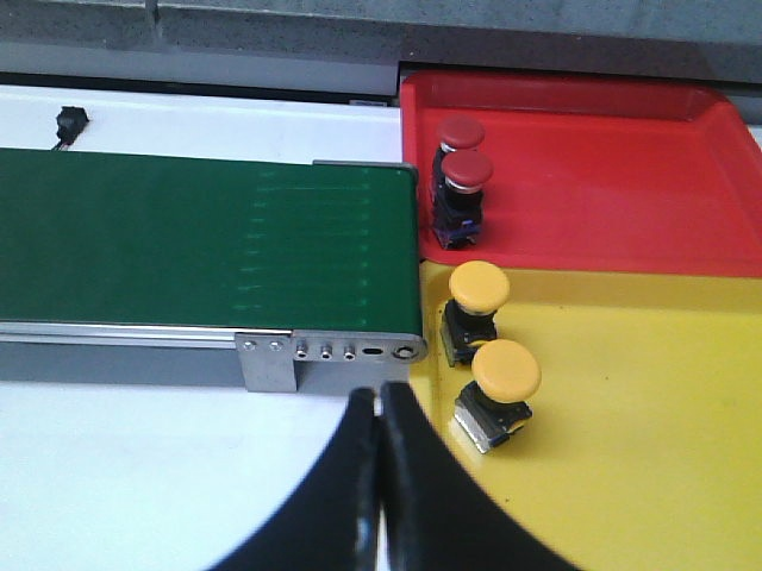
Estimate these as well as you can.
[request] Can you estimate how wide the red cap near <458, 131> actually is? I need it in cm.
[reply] 3.6
